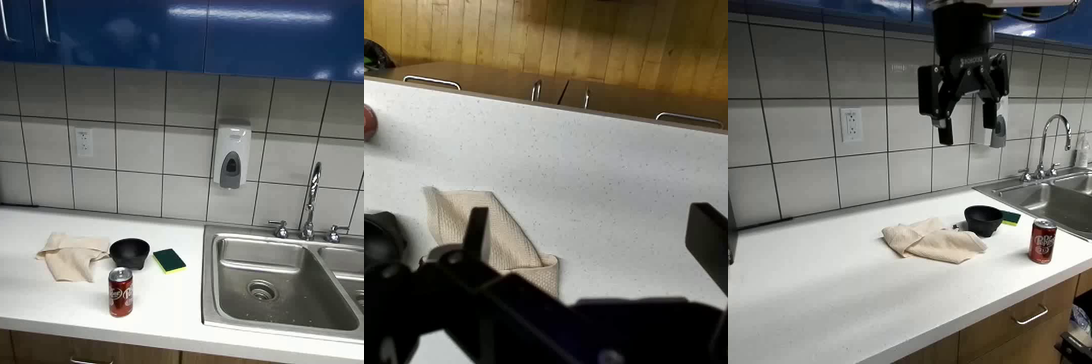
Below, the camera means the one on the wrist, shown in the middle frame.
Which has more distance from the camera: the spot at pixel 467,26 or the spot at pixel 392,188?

the spot at pixel 467,26

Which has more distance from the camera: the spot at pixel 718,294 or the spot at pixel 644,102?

the spot at pixel 644,102

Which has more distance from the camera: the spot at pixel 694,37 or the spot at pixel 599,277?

the spot at pixel 694,37

